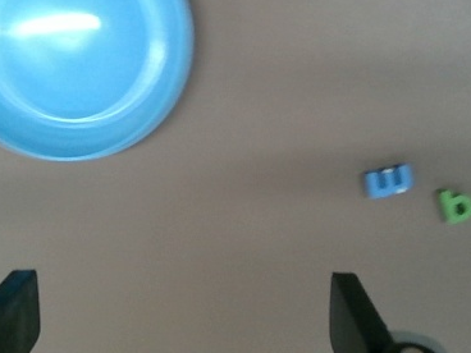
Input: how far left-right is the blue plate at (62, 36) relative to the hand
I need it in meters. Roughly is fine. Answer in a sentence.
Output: Measured left/right from the fingertips, the blue plate at (62, 36) sits 0.12m left.
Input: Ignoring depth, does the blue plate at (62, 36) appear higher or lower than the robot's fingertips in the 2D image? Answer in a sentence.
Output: The blue plate at (62, 36) is higher in the 2D image.
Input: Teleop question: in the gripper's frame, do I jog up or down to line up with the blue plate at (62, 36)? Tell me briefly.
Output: It's up.
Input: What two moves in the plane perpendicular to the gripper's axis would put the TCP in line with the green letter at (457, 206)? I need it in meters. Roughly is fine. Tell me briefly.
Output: It's 0.23m right and 0.05m down.
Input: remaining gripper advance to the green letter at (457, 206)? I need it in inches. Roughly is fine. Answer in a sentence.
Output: Along the tool axis, the green letter at (457, 206) sits beyond the tool tip by 11in.
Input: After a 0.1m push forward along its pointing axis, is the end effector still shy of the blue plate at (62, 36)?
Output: yes
